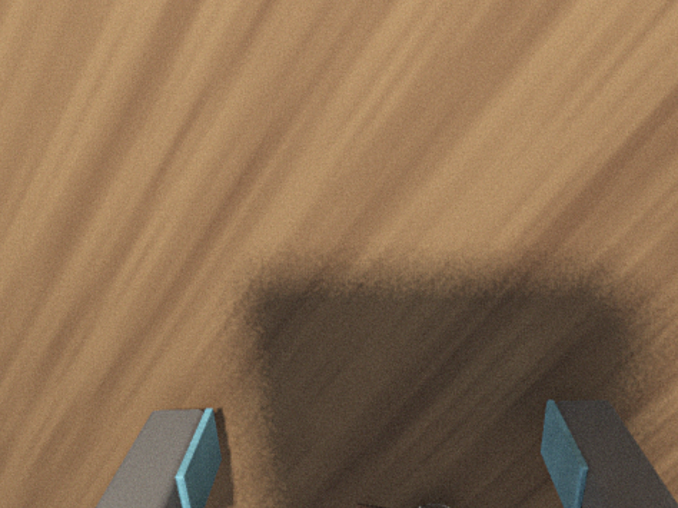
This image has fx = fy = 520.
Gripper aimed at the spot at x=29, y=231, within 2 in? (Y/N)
N.
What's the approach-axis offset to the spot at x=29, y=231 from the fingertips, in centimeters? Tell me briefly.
The axial distance from the jaws to the spot at x=29, y=231 is 0.7 cm.
